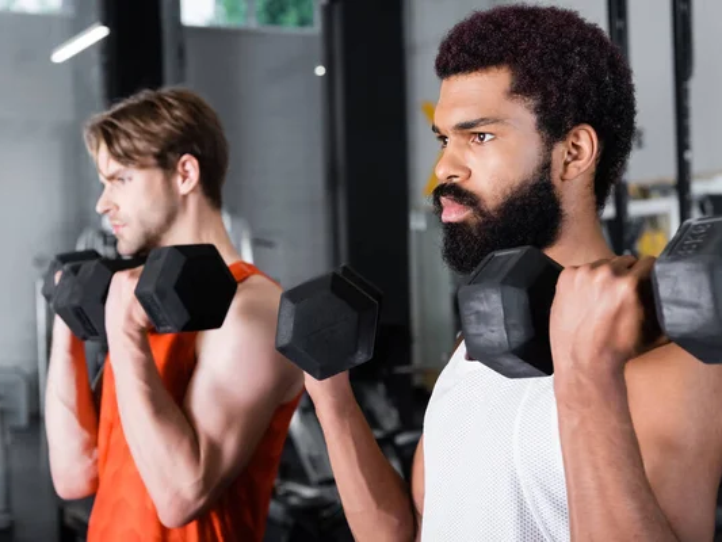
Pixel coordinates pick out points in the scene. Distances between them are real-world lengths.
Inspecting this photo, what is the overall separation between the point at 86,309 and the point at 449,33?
2.78 feet

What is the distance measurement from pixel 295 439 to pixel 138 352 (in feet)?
9.20

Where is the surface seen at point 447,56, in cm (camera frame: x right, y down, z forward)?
(12, -30, 128)

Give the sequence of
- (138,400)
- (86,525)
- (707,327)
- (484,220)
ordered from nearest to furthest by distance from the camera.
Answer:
(707,327) < (484,220) < (138,400) < (86,525)

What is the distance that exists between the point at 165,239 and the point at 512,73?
0.85 m

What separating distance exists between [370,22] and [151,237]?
3.10 meters

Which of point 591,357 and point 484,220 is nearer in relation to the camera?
point 591,357

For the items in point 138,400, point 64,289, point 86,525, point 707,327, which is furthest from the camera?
point 86,525

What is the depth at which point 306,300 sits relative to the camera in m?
1.12

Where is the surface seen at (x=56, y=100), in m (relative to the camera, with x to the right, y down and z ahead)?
(-1.31, -0.73, 4.00)

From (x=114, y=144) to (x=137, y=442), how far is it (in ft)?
1.95

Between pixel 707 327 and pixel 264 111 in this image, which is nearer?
pixel 707 327

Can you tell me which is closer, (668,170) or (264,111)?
(668,170)

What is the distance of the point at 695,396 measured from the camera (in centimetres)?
95

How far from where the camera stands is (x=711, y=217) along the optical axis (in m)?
0.76

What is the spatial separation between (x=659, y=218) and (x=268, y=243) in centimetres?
184

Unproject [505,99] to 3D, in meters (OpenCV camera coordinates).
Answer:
(0.19, -0.22, 1.19)

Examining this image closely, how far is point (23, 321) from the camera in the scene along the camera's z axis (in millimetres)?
3840

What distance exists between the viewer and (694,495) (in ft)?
3.09

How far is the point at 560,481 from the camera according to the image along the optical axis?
1.04m

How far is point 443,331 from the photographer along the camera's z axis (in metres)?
4.75

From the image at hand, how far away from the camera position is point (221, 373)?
5.08 ft

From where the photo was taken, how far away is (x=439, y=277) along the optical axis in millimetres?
4765
